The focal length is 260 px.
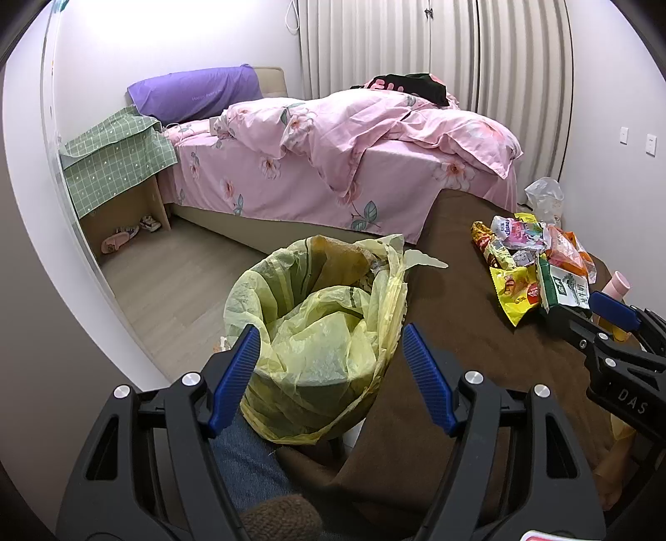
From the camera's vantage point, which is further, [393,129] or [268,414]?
[393,129]

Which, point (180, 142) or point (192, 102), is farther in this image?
point (192, 102)

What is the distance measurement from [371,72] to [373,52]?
0.23 meters

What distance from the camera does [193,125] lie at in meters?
1.20

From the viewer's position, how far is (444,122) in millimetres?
530

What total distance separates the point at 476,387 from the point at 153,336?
1.09 meters

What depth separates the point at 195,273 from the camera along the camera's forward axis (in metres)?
1.12

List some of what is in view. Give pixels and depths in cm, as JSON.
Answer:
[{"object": "bin", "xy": [316, 333], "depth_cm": 27.4}]

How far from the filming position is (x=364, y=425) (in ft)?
0.55

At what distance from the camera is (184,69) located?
1.30 m

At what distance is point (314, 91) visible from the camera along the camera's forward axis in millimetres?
2325

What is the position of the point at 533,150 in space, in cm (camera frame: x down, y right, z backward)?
(-99.1, 175.4, -150.9)

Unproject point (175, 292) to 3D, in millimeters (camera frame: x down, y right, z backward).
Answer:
(122, -710, -1022)

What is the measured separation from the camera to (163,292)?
3.325 feet

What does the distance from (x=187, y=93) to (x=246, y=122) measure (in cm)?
119.7

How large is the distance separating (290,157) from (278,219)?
0.876ft

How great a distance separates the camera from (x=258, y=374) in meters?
0.22

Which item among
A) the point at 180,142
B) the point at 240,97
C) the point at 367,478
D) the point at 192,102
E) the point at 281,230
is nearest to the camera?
the point at 367,478
